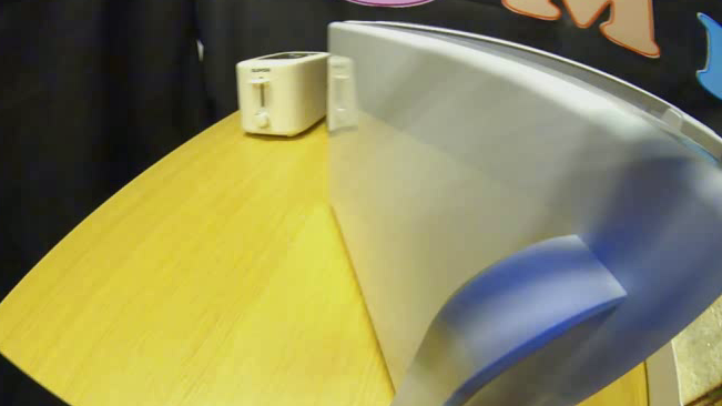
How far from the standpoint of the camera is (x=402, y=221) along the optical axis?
198 mm

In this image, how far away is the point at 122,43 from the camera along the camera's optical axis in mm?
547

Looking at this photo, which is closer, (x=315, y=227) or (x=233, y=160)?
(x=315, y=227)

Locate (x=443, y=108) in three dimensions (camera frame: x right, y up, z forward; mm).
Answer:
(33, 45, 138)

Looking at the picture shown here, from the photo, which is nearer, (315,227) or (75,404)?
(75,404)

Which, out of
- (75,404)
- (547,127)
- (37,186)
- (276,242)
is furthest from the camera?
(37,186)

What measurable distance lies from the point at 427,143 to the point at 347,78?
143mm

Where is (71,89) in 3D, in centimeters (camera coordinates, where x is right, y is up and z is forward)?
(-50.5, 28.7, 46.3)

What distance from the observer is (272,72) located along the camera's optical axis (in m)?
0.531

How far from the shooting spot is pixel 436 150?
149 millimetres

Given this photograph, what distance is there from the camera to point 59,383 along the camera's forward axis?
0.181 meters

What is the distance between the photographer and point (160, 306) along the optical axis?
0.277 meters

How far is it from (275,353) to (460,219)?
7.91 inches

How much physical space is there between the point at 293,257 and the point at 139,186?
0.983 ft

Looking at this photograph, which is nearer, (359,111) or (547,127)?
(547,127)

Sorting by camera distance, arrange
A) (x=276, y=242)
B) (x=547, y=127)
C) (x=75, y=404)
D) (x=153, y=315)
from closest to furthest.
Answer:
(x=547, y=127) < (x=75, y=404) < (x=153, y=315) < (x=276, y=242)

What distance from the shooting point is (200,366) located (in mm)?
228

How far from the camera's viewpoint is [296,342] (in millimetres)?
261

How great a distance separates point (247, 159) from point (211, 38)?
45.2cm

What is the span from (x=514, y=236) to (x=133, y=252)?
384mm

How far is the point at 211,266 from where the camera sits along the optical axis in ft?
1.081

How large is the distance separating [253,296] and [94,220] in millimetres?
285

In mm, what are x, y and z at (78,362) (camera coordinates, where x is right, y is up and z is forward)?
(-247, -141, 205)
